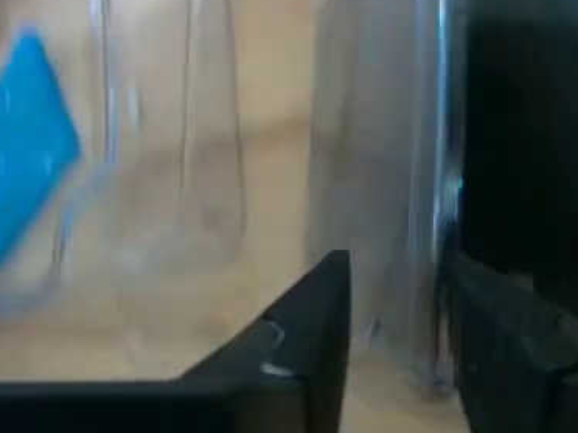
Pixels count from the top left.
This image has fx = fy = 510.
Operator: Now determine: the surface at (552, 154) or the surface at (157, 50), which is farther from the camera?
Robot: surface at (157, 50)
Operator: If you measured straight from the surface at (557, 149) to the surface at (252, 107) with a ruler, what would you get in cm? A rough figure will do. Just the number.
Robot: 17
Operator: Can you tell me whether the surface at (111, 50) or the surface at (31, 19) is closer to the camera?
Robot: surface at (111, 50)
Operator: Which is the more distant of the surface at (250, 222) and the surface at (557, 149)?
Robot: surface at (250, 222)
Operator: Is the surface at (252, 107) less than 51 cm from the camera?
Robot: yes
